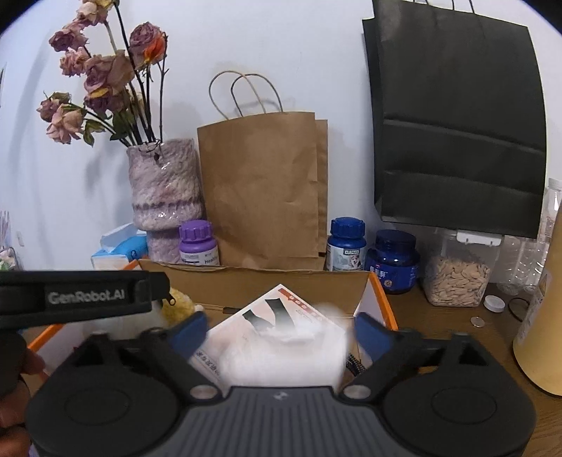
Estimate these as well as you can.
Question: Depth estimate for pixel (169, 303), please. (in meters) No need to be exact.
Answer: 0.24 meters

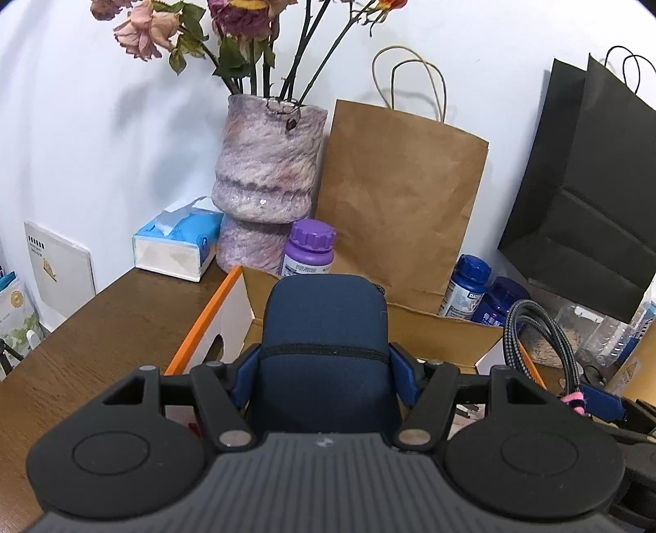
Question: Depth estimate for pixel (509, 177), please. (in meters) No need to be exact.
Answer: 0.38 meters

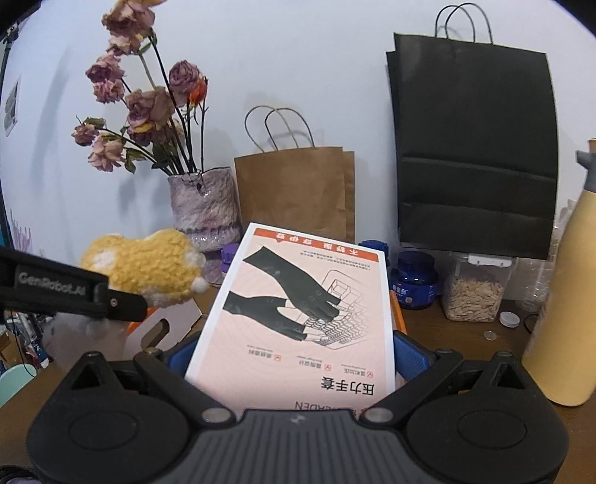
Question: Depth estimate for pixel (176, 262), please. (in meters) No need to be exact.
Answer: 0.18 meters

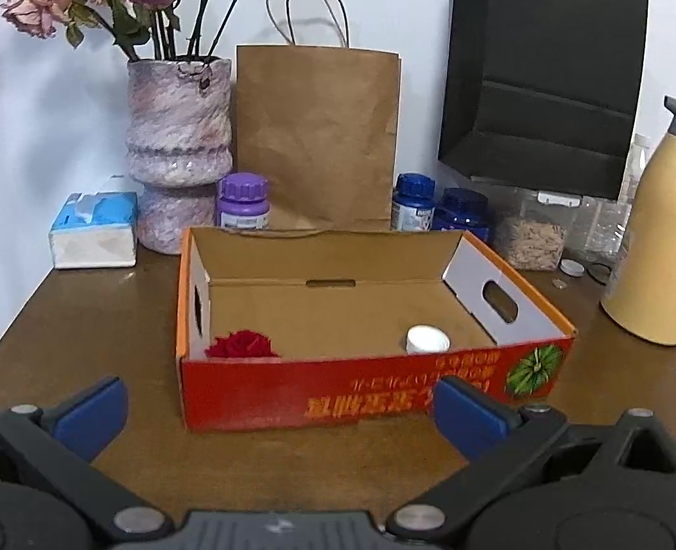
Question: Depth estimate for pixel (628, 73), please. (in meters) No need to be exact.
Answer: 0.53 meters

